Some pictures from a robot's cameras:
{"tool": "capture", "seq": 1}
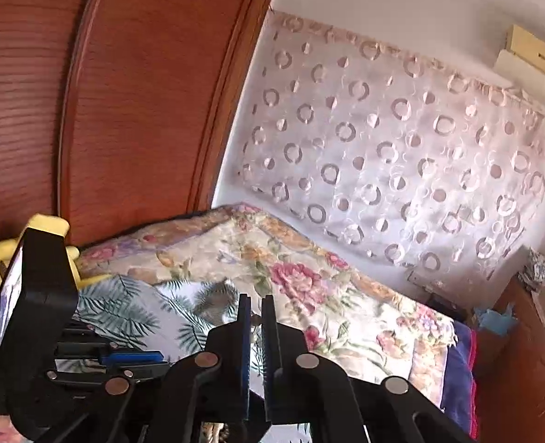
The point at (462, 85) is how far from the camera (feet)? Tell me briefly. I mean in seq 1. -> Maybe 4.7 feet.
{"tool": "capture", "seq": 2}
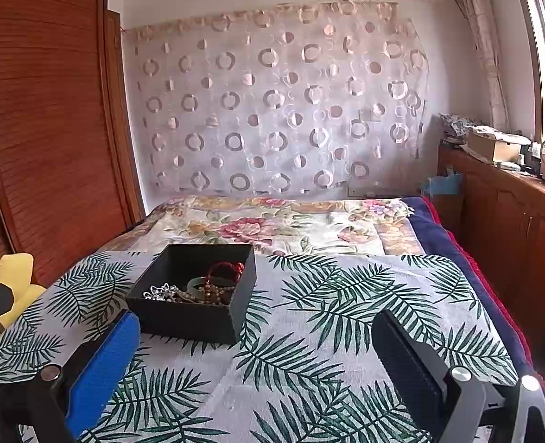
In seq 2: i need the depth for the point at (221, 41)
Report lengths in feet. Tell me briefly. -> It's 6.0 feet away.
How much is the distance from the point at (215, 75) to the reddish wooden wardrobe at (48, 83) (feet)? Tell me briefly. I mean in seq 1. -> My estimate is 2.4 feet.
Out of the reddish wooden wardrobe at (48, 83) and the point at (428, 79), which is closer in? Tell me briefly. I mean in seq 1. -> The reddish wooden wardrobe at (48, 83) is the nearer one.
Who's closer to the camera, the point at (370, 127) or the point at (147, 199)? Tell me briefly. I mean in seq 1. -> Should be the point at (147, 199).
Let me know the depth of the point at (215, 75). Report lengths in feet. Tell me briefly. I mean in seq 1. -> Around 3.7 feet.
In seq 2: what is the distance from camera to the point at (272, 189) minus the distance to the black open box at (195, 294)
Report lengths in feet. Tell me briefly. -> By about 6.3 feet.
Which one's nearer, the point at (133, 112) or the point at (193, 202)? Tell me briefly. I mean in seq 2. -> The point at (193, 202), it seems.
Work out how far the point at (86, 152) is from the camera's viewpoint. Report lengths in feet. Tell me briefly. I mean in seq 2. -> 3.5 feet, roughly.
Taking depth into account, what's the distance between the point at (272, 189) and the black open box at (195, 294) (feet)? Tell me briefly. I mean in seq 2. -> I'd say 6.4 feet.
